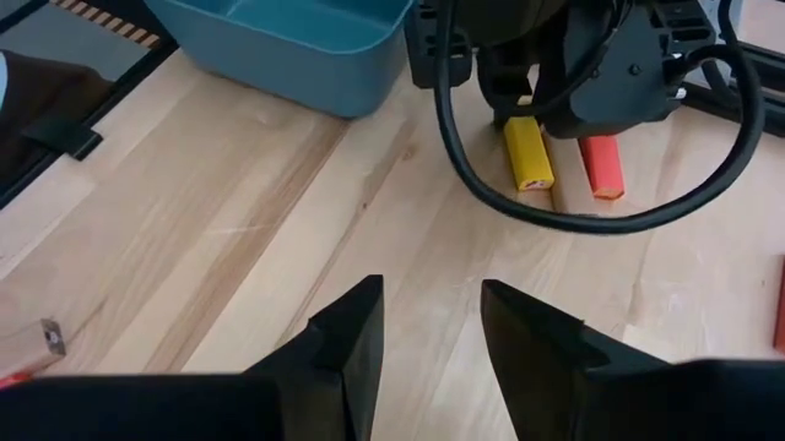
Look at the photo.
axial distance tip to the yellow block at (532, 172) (metres) = 0.188
the red block at (597, 146) lateral position vs fingertips (metres) = right by 0.143
the yellow block at (532, 172) sideways distance from gripper (metres) = right by 0.089
gripper line to the red block at (597, 146), vertical (wrist cam) (metres) = up by 0.005
